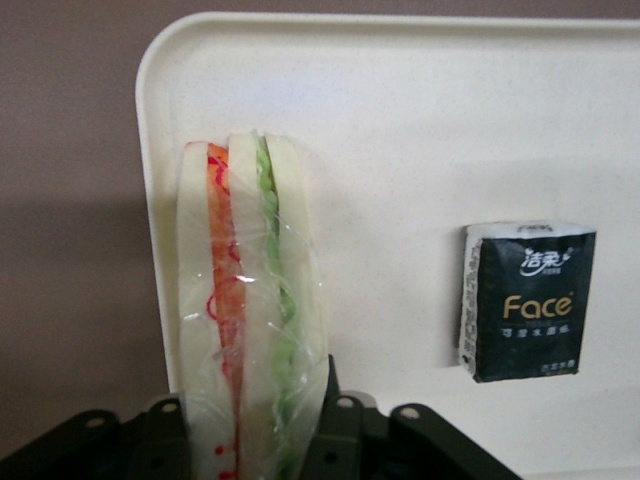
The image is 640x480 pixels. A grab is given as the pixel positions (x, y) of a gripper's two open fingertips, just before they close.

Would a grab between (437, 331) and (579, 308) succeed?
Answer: Yes

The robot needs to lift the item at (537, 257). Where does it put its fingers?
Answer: [[432, 274], [587, 316]]

